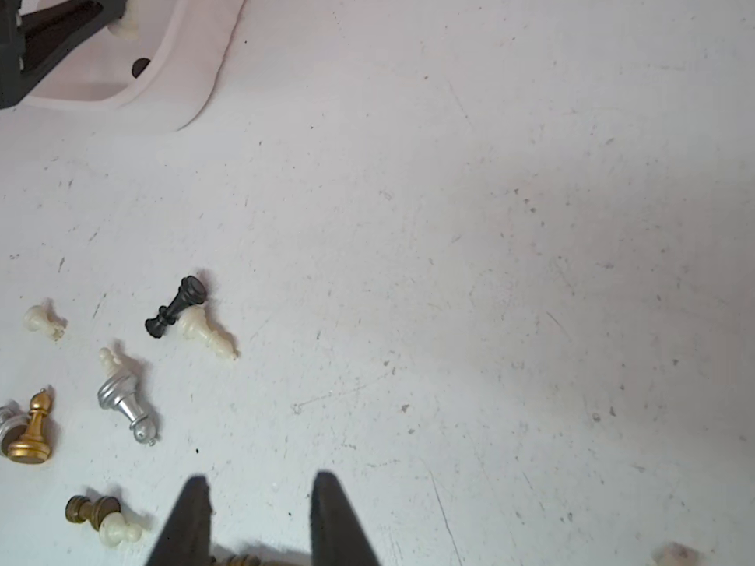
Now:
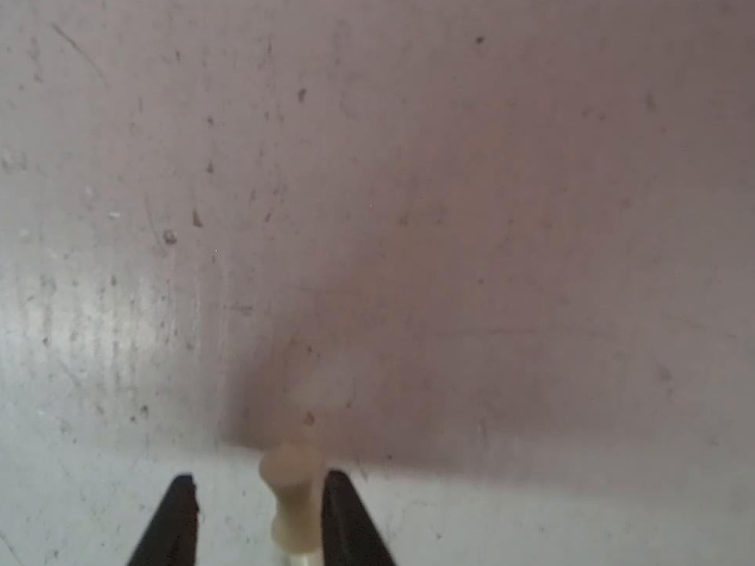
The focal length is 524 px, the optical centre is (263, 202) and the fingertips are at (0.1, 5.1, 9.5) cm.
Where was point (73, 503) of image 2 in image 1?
out of view
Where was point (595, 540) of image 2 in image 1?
out of view
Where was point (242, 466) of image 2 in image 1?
out of view
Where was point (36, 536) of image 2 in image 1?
out of view
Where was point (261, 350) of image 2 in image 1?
[649, 496]
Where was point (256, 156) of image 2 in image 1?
[649, 386]
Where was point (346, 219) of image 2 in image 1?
[704, 430]
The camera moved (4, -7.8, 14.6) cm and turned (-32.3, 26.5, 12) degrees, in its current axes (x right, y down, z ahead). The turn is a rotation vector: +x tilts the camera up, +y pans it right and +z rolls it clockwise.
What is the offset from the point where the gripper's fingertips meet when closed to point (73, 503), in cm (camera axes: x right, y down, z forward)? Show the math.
In image 1: out of view, so can't triangulate
Depth by eye ≈ 11.8 cm
Right of the camera ≈ -4.3 cm
Down from the camera ≈ 6.3 cm
From the fingertips = (right, down, depth) − fingertips = (-4.3, 6.3, 11.8) − (0.1, 5.1, 9.5) = (-4.4, 1.2, 2.3) cm
Between the fingers? no
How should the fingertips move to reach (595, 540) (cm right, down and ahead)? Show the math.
In image 1: out of view, so can't triangulate
Depth by eye ≈ 11.4 cm
Right of the camera ≈ 7.3 cm
Down from the camera ≈ 6.9 cm
From the fingertips = (right, down, depth) − fingertips = (7.3, 6.9, 11.4) − (0.1, 5.1, 9.5) = (7.2, 1.8, 1.9) cm
Between the fingers? no
